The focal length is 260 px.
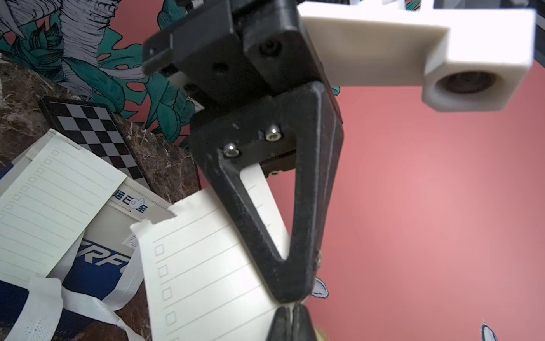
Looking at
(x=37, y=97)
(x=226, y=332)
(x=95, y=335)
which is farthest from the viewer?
(x=37, y=97)

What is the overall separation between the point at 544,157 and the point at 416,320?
414mm

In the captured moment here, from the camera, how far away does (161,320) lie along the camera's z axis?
117 mm

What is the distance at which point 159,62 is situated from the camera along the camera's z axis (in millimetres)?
103

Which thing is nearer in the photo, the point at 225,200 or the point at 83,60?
the point at 225,200

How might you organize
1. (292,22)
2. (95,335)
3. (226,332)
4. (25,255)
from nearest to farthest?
1. (292,22)
2. (226,332)
3. (25,255)
4. (95,335)

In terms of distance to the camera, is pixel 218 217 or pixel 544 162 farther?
pixel 544 162

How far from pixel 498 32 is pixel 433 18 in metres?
0.020

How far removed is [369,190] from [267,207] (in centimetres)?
59.0

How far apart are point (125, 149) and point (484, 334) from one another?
33.93 inches

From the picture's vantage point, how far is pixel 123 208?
1.027 ft

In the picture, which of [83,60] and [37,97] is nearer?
[37,97]

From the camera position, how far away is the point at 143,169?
690mm

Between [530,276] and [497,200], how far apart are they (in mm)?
140

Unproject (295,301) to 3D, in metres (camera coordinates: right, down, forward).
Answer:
(0.009, 0.047, 0.101)

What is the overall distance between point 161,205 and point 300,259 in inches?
10.87

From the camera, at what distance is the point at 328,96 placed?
0.111 metres

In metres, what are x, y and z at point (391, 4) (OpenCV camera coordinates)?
(0.051, -0.066, 0.109)

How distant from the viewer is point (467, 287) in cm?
50.7

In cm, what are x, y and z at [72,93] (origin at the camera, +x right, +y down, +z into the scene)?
(-47.6, -17.1, 65.0)

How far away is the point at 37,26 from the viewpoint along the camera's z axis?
22.66 inches

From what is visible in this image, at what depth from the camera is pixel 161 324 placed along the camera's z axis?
11.6 cm

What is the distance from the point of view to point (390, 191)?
0.629 m
